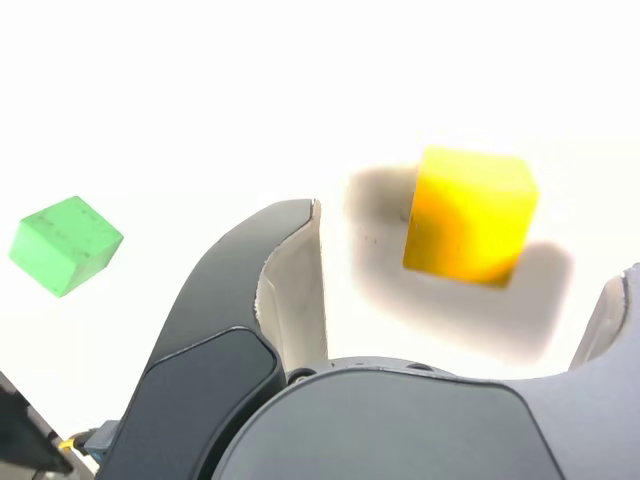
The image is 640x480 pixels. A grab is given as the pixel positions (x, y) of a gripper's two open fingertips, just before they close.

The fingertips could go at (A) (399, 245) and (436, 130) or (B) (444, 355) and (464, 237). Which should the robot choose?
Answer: A

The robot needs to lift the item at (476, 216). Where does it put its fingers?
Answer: [[389, 190], [542, 217]]

